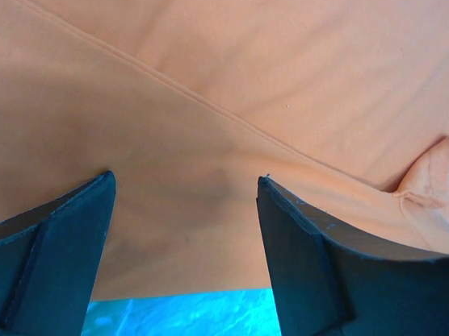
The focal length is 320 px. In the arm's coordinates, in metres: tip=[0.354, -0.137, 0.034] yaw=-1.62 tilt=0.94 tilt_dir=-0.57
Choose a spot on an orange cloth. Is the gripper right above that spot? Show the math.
Orange cloth: at (192, 72)
Spot straight below the gripper: (160, 173)
Offset right in the image ≈ 0.018 m
Offset up in the image ≈ 0.054 m
Image right, in the arm's axes = (cos(yaw), sin(yaw)) = (cos(-1.62), sin(-1.62)) = (-0.049, -0.999)
Image up, in the arm's axes = (-sin(yaw), cos(yaw)) = (0.999, -0.049)
Move = offset right × image right + offset up × image up = 0.018 × (-0.049, -0.999) + 0.054 × (0.999, -0.049) = (0.053, -0.021) m
New position = tip + move = (0.354, -0.137) + (0.053, -0.021) = (0.407, -0.158) m
Distance to move = √(0.053² + (-0.021)²) = 0.057 m
Lined up (within 0.02 m)? 0.057 ≥ 0.02, so no
